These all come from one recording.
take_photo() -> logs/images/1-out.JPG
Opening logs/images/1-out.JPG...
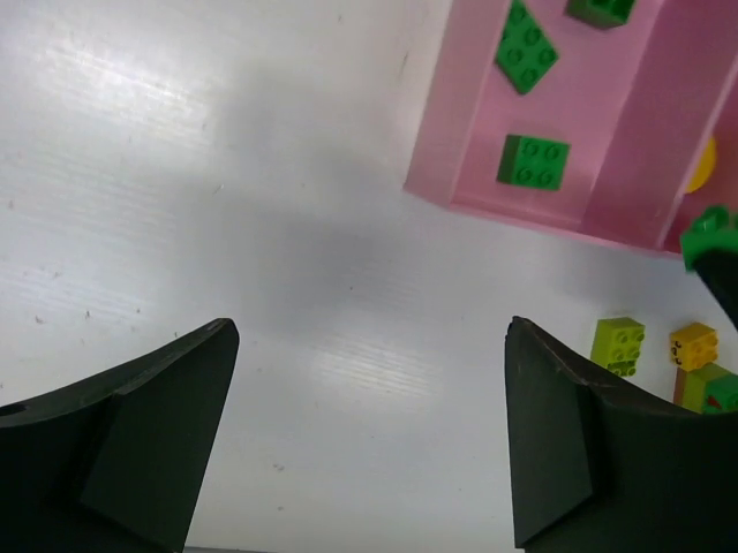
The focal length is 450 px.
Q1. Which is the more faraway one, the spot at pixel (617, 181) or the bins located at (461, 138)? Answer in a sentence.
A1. The spot at pixel (617, 181) is further.

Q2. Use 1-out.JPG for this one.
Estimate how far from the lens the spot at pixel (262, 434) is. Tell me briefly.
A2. Depth: 33.1 cm.

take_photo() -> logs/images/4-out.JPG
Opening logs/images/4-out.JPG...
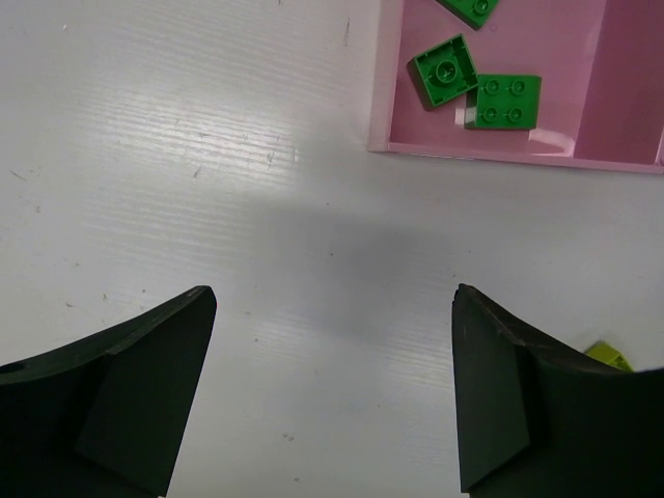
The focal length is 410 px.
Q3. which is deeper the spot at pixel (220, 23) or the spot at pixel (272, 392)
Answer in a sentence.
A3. The more distant is the spot at pixel (272, 392).

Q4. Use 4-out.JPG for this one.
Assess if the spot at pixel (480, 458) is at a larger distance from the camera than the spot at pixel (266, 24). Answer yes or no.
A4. no

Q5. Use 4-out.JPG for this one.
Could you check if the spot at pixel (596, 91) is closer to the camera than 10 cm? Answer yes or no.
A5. no

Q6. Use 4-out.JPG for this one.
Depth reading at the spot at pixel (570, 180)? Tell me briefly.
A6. Somewhere near 28.6 cm.

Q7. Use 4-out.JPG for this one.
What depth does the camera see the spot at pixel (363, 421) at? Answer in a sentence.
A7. It's 32.0 cm away.

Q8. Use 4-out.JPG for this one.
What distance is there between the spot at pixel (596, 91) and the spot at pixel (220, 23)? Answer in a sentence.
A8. The distance is about 24.6 cm.

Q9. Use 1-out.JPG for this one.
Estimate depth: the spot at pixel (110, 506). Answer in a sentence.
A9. The camera is 7.9 cm from the spot at pixel (110, 506).

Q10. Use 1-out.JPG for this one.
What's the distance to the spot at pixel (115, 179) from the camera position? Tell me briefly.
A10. Depth: 25.4 cm.

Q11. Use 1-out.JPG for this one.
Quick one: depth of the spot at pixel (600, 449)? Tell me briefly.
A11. Around 7.3 cm.

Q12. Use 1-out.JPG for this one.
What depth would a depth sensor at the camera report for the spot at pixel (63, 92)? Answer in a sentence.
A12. It's roughly 23.5 cm from the lens.

